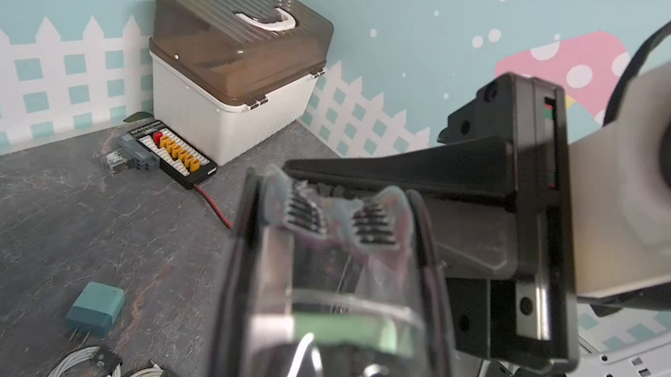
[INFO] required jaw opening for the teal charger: 5 centimetres
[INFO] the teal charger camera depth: 37 centimetres
